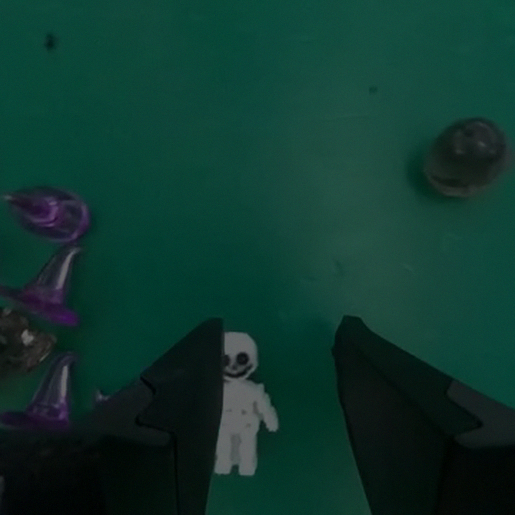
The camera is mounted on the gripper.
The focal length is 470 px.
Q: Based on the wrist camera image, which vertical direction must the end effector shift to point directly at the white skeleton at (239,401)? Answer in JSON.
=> {"answer": "down"}
